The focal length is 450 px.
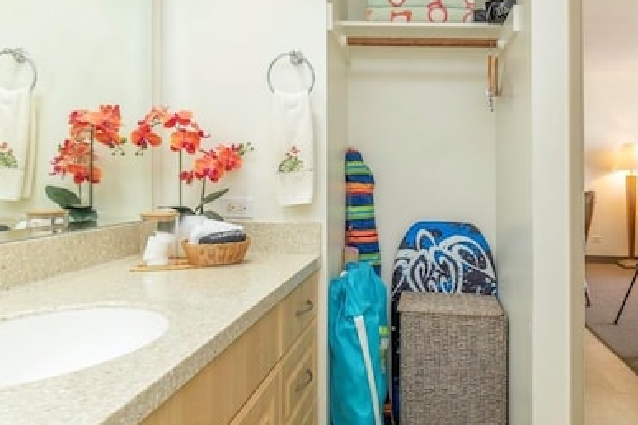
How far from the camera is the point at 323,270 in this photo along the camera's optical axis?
1.78m

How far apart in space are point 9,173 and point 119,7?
2.56 ft

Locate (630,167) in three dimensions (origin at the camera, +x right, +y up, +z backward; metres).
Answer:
(4.41, 0.64, -5.80)

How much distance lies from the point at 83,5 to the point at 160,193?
0.70m

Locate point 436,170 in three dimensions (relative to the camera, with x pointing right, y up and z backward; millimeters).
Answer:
(601, 213, -2228)

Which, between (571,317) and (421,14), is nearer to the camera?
(571,317)

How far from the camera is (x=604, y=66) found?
5593mm

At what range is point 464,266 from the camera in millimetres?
2112

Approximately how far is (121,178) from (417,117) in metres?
1.33

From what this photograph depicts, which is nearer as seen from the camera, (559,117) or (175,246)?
(559,117)

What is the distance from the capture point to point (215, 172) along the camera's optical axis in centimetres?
169

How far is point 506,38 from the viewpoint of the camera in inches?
67.2

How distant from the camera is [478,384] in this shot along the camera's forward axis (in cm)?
178

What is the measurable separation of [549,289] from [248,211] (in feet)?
3.77

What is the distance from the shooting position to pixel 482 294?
208 centimetres

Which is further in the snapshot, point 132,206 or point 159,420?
point 132,206

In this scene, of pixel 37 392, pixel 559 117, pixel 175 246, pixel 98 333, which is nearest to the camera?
pixel 37 392

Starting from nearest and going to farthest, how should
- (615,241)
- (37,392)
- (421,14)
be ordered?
1. (37,392)
2. (421,14)
3. (615,241)

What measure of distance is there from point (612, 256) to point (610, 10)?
4.09 metres

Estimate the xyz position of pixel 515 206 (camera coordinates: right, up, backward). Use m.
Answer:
(0.76, 0.02, -1.64)

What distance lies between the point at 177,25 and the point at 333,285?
3.93 feet

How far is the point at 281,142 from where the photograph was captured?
1.75m

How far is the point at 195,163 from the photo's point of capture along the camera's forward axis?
169cm
